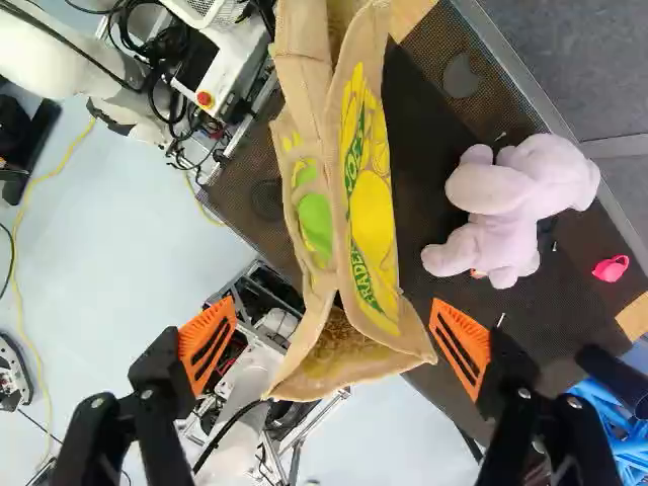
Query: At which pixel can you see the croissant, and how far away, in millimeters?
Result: Not in view.
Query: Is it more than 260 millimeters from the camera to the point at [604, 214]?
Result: Yes.
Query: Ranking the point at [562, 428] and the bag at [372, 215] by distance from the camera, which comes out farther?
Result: bag at [372, 215]
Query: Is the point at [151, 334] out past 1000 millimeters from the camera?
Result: Yes.
